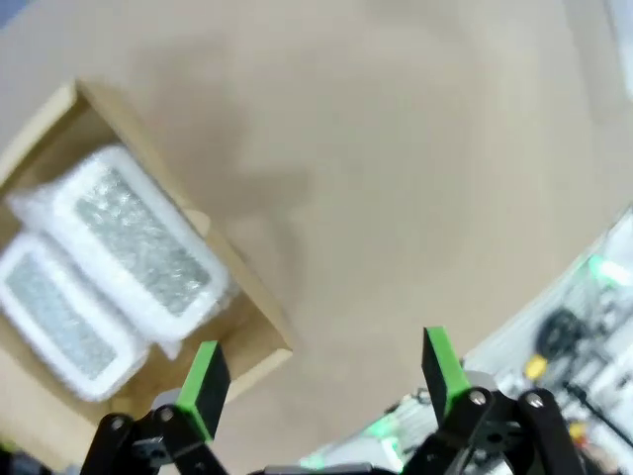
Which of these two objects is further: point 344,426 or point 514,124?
point 344,426

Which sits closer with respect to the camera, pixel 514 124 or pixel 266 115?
pixel 266 115

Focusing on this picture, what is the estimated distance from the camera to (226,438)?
389 millimetres

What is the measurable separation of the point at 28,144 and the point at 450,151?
352 millimetres

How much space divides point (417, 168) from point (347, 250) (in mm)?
105

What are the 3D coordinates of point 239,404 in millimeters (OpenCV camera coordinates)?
(-91, 184, 375)

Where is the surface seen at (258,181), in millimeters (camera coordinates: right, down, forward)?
(-51, -51, 296)

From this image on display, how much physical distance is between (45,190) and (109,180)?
5.1cm

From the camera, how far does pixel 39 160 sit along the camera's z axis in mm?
228

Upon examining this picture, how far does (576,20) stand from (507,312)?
0.42 m

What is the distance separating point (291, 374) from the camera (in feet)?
1.24

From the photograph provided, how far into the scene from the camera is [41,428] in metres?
0.24

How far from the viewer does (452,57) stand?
301 millimetres

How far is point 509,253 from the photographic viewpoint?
413 mm

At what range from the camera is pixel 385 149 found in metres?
0.32

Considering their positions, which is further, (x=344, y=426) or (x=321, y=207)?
(x=344, y=426)

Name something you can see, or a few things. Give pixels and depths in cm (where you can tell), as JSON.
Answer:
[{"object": "box", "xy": [259, 322]}, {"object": "wrapped bundles", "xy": [57, 319], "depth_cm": 22.0}]

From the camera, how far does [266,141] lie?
11.23 inches
